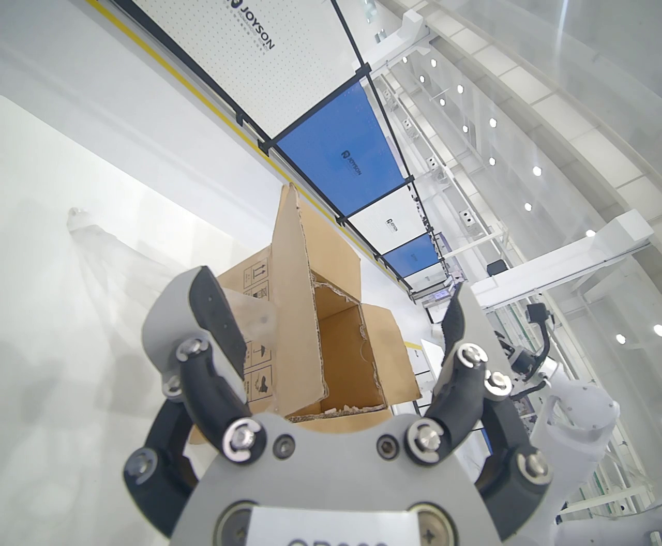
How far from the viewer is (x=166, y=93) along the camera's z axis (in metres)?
1.442

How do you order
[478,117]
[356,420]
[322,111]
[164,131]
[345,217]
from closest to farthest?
[356,420] < [164,131] < [322,111] < [345,217] < [478,117]

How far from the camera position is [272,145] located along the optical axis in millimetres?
2295

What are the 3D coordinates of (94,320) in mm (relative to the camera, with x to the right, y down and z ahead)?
(-285, 56, 273)

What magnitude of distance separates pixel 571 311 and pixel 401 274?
4.145 m

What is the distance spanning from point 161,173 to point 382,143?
210.9 cm

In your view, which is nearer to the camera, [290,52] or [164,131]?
[164,131]

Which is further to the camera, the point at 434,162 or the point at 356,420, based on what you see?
the point at 434,162

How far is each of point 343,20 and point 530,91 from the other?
517.5 cm

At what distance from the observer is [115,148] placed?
3.344ft

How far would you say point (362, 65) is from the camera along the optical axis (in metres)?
1.924

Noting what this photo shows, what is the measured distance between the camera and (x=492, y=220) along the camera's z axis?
6319 millimetres

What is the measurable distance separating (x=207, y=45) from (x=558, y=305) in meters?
7.580

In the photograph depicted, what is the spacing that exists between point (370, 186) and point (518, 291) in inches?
155.37

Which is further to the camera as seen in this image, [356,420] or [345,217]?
[345,217]

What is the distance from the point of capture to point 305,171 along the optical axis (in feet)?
8.698

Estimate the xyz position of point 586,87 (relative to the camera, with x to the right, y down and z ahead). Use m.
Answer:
(4.347, -3.252, 3.774)

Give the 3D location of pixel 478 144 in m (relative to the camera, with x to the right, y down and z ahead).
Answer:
(3.712, -3.408, 6.382)

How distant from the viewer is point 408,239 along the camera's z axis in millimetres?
4213

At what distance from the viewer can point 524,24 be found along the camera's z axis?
165.27 inches

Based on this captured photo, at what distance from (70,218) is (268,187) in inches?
76.70

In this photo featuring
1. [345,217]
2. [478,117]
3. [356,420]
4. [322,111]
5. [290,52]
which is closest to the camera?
[356,420]

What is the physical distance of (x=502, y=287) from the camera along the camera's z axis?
5.003 meters
